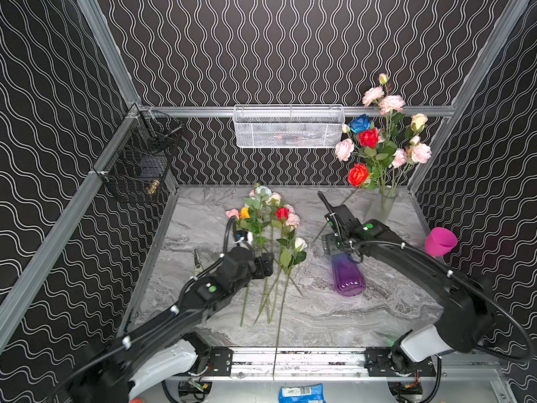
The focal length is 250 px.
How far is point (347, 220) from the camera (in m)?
0.653
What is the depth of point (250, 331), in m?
0.819
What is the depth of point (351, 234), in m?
0.603
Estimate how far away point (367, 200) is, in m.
1.161
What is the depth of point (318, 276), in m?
0.931
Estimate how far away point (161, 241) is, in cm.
104.1
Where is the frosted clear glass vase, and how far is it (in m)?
(388, 193), 0.955 m
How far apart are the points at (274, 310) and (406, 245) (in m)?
0.510
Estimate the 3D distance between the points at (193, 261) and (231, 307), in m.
0.237
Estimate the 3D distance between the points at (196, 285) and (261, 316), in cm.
35.6
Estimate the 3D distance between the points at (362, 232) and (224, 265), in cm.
33.6
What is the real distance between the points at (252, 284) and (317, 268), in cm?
25.3
